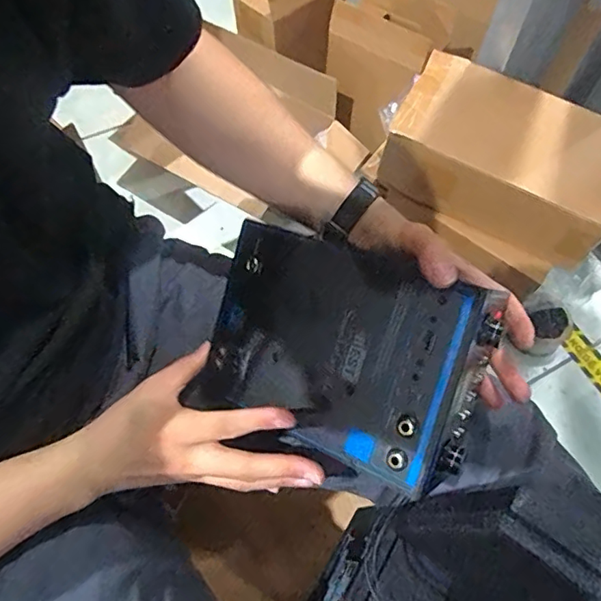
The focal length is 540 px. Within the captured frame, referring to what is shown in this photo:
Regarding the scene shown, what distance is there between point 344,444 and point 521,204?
1.321ft

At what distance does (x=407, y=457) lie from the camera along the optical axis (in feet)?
1.21

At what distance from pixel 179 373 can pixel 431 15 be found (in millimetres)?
710

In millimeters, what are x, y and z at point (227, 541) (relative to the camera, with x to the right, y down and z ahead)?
(-97, 322, 724)

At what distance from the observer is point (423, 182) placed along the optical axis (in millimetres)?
686

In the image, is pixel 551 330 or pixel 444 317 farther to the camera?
pixel 551 330

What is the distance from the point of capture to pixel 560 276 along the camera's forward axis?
2.707ft

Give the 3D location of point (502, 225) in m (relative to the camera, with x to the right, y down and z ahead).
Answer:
(0.260, -0.096, 0.675)

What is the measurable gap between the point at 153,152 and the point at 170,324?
0.66m

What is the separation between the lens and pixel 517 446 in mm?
462

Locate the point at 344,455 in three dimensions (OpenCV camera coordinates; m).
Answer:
(0.033, 0.114, 0.395)

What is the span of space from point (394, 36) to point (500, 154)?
287 millimetres

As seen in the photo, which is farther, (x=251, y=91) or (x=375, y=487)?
(x=375, y=487)

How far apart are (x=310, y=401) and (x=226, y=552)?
0.41 m

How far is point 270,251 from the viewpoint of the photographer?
43.6 centimetres

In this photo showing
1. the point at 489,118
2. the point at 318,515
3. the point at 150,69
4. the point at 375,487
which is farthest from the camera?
the point at 318,515

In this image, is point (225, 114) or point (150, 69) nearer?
point (150, 69)

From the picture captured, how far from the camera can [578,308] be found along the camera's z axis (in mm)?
887

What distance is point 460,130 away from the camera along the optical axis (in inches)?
25.55

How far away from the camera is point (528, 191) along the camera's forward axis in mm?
625

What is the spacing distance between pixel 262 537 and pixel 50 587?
1.277 feet

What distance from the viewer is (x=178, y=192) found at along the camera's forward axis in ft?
3.27

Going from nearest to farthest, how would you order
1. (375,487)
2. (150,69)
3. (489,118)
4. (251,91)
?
(150,69) → (251,91) → (375,487) → (489,118)
